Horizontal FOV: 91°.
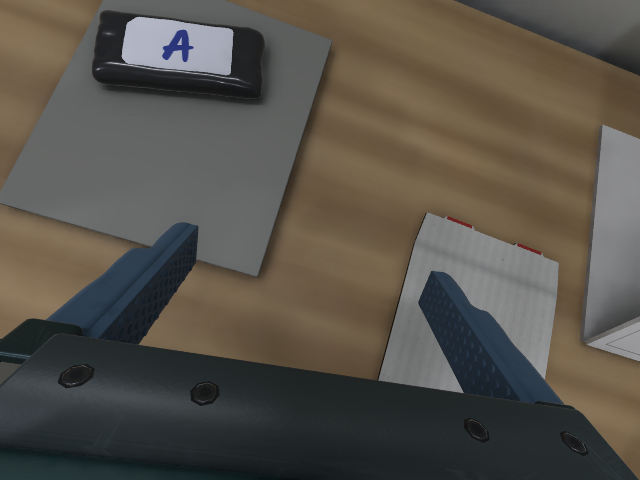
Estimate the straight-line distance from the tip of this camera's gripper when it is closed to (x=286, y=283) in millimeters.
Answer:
66

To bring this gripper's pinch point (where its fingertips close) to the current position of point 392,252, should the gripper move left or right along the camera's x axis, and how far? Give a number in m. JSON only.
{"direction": "right", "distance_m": 0.055}

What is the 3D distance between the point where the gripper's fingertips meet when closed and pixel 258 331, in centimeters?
7.9

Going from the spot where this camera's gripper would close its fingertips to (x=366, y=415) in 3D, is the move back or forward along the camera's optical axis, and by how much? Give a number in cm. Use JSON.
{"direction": "back", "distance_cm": 9.5}

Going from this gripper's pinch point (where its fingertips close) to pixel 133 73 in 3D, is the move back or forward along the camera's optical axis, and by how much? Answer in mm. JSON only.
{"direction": "forward", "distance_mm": 47}

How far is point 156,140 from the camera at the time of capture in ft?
0.682

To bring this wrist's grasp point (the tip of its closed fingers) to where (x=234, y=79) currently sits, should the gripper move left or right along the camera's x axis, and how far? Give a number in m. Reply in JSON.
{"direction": "left", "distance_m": 0.054}

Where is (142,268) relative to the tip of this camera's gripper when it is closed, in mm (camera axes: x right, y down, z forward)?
(-55, -3, -50)

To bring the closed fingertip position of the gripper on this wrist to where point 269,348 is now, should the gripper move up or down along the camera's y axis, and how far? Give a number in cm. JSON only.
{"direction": "down", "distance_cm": 5.7}

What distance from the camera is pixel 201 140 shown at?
21.3 centimetres

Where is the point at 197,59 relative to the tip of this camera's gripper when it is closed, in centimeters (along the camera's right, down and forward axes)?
(-7.7, -13.0, 5.3)

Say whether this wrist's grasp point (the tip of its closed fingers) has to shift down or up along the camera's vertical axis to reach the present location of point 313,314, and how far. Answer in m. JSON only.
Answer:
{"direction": "down", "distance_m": 0.037}

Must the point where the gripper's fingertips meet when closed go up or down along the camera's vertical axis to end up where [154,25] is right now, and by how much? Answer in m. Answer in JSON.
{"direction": "up", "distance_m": 0.152}

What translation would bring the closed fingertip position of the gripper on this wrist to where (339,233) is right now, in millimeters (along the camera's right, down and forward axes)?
(16, -17, 73)

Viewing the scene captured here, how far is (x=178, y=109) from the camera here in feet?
0.703

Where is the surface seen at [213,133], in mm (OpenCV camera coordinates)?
(-72, -72, 215)

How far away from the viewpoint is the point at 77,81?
20.7 cm

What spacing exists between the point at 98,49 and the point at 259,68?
3.89 inches

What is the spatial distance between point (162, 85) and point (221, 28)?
0.181ft

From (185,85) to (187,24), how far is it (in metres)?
0.041
